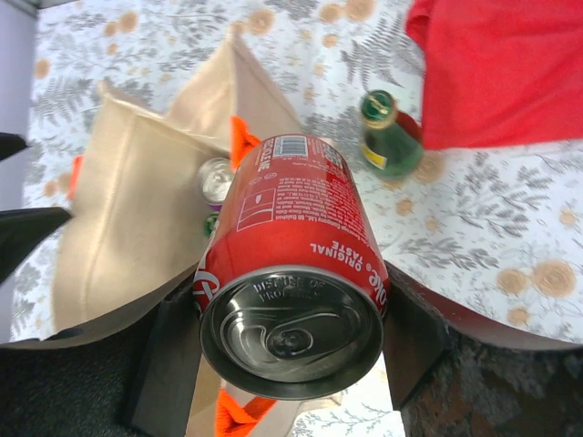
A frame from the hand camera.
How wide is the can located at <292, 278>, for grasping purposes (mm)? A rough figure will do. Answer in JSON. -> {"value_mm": 59}
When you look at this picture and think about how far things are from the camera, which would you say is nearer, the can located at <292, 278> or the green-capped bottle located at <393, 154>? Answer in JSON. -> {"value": "can"}
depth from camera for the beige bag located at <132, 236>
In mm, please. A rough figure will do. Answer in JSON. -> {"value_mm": 339}
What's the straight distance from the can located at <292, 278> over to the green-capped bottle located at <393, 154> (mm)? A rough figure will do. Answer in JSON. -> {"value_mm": 271}
